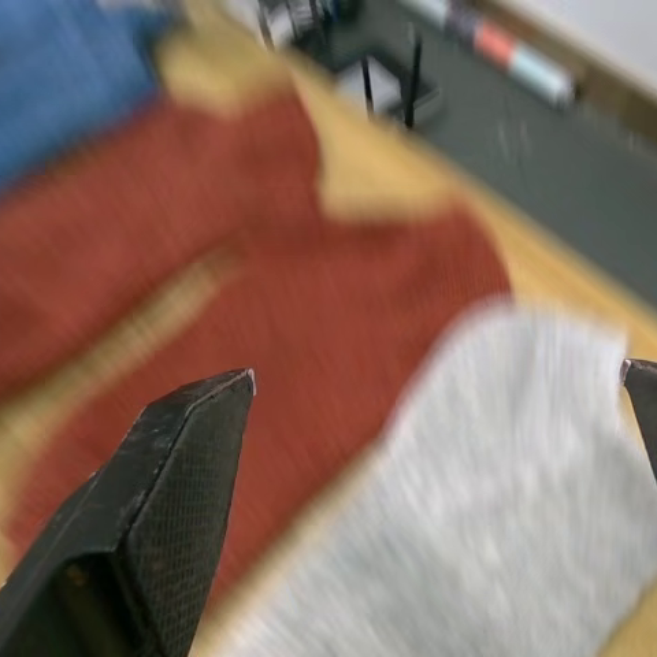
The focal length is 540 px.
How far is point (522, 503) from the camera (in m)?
0.164
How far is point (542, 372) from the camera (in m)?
0.175
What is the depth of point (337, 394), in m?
0.181
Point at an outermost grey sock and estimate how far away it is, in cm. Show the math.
Location: (503, 533)
Edge pixels: (374, 462), (610, 634)
Apparent span = √((610 − 374)² + (634 − 462)²) = 292 px
Physical span ≈ 8.0 cm
Distance from the camera = focal length × physical span ÷ apparent span = 540 × 8.0 ÷ 292 = 14.8 cm
